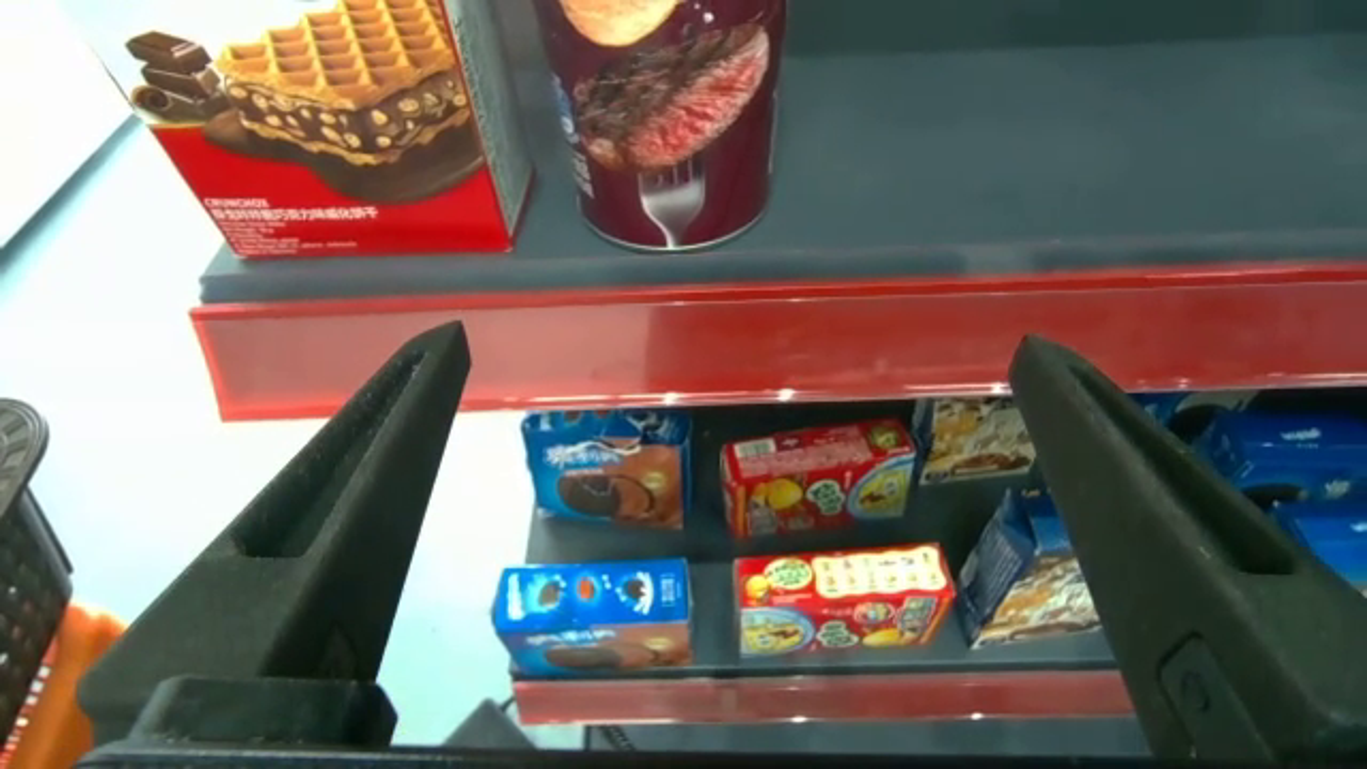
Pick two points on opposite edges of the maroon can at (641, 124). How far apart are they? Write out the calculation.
Real size ≈ 6.2 cm
Opposite edges: (562, 124), (774, 124)
Size in pixels = 774 − 562 = 212 px
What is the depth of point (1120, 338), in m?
0.23
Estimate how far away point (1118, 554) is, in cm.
9.4
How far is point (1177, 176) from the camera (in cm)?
24.2
